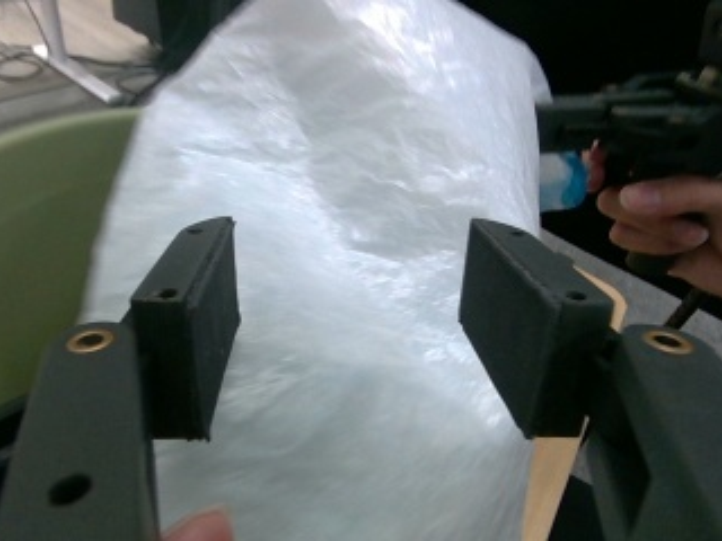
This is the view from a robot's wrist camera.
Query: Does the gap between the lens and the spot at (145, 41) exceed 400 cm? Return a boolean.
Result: false
